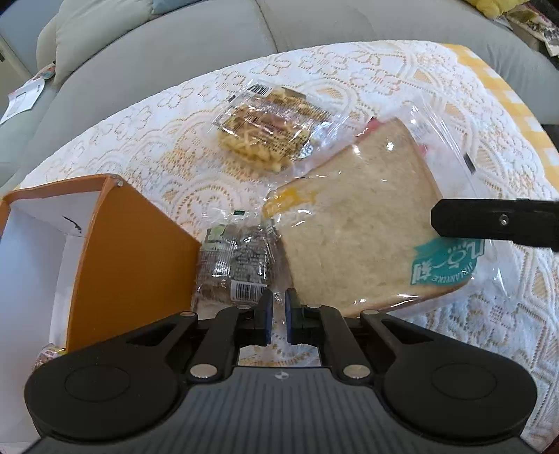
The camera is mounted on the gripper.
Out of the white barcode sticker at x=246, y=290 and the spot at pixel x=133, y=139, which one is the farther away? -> The spot at pixel x=133, y=139
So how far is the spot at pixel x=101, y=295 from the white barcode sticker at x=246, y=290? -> Approximately 3.7 inches
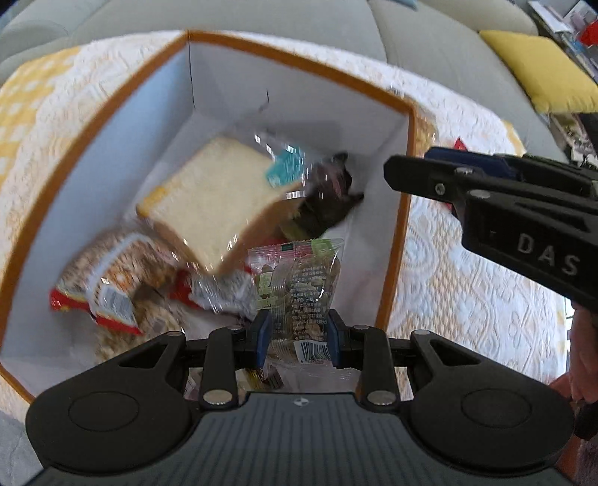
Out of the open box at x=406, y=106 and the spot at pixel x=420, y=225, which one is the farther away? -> The spot at pixel x=420, y=225
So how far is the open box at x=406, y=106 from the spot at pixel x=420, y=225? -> Approximately 5.7 inches
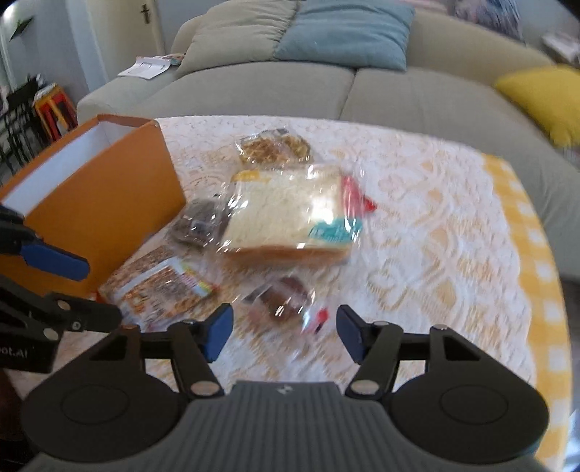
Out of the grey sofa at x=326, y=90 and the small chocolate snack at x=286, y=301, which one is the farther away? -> The grey sofa
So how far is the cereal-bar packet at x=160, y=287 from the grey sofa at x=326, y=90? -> Approximately 22.9 inches
